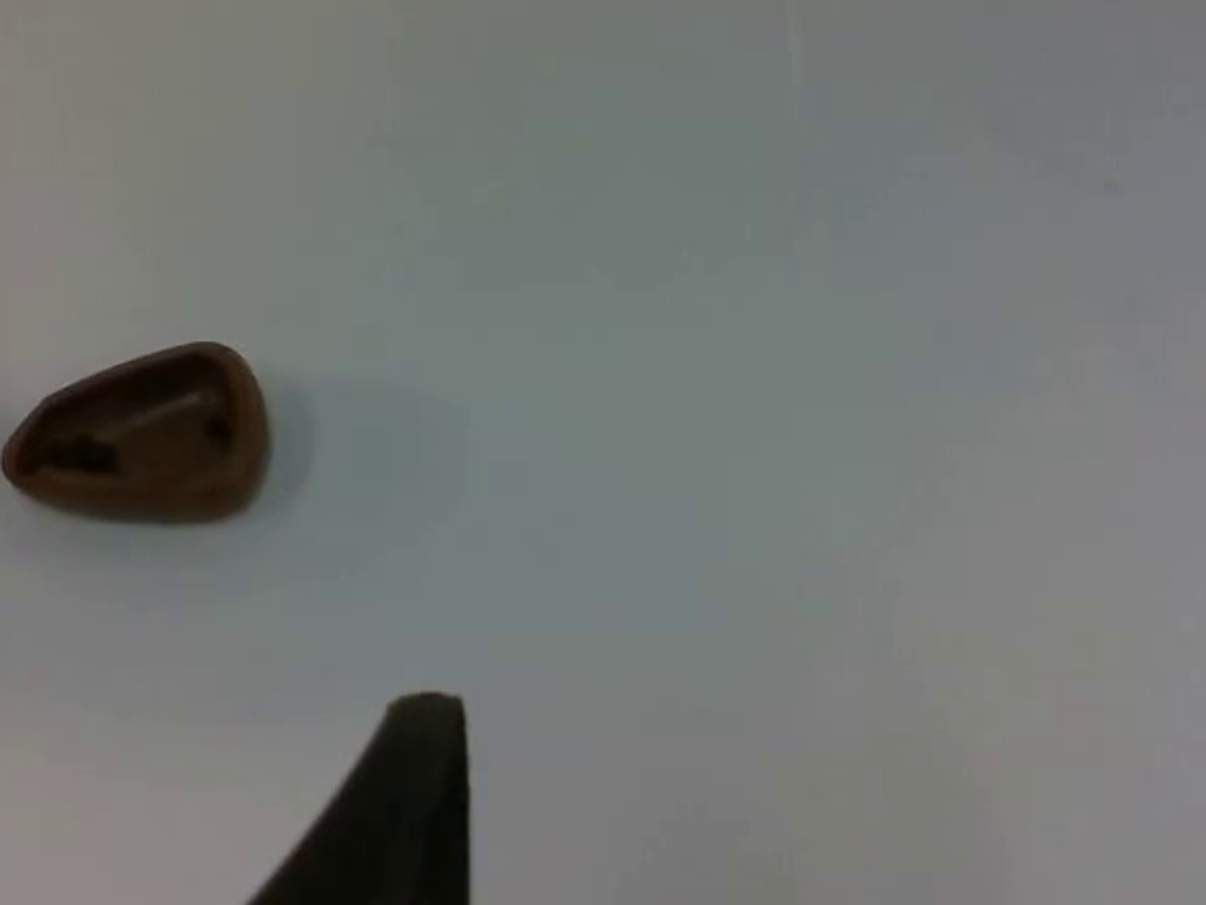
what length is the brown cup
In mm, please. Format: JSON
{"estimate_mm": 93}
